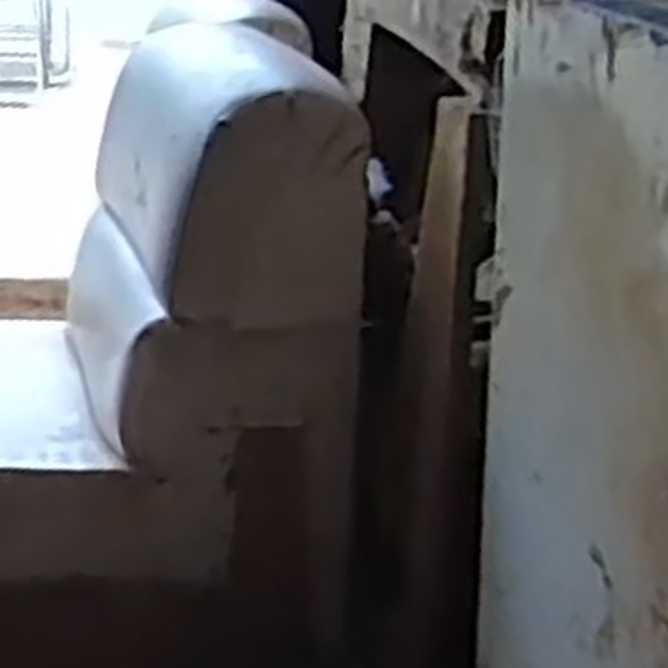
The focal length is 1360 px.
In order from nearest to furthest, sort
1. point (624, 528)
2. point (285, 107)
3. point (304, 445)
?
1. point (624, 528)
2. point (285, 107)
3. point (304, 445)

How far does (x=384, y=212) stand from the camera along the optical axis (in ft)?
5.285

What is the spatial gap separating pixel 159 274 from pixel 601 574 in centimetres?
66.1

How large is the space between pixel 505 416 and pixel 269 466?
39.3cm

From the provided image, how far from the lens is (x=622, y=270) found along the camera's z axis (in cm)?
94.3

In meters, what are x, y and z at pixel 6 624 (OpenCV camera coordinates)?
(-0.355, 0.313, 1.490)

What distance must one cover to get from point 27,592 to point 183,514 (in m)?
0.188

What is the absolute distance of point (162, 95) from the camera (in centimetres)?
160.1

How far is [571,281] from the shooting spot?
103.6cm

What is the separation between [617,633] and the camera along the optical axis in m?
0.991

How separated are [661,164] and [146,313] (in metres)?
0.792

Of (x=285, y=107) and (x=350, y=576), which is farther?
(x=350, y=576)

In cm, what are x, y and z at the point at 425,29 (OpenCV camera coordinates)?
(10.4, -34.5, 153.1)

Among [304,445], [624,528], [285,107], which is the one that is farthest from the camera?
[304,445]

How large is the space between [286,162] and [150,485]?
14.84 inches

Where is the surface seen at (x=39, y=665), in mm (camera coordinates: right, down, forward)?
(-321, 358, 1506)

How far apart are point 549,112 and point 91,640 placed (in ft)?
2.652

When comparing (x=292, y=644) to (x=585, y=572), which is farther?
(x=292, y=644)

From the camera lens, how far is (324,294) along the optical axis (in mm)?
1476

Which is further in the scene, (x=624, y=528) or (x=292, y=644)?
(x=292, y=644)

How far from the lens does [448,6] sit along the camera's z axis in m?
1.450

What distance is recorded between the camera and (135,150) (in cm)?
162.4

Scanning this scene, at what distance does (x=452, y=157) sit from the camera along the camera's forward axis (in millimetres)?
1352
